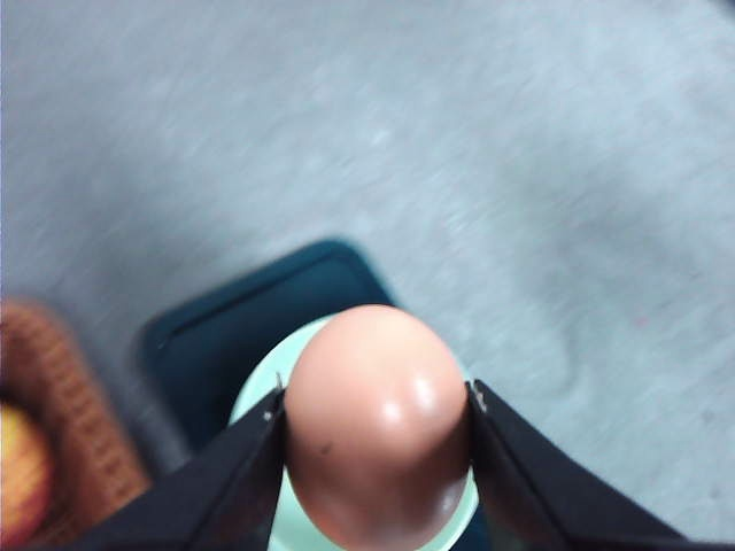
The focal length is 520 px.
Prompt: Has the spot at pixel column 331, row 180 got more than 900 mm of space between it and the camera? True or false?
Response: false

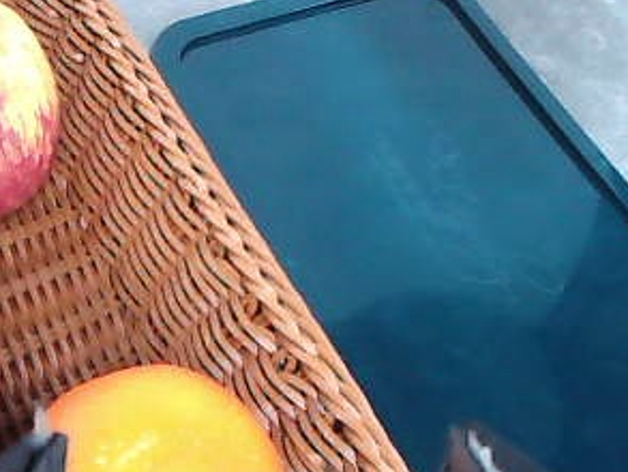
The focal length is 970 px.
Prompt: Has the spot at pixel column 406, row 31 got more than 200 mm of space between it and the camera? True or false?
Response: true

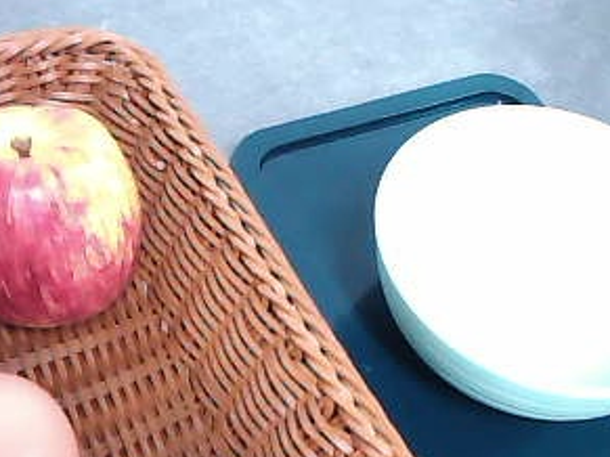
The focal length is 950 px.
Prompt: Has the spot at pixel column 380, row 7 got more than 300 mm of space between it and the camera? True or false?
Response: true

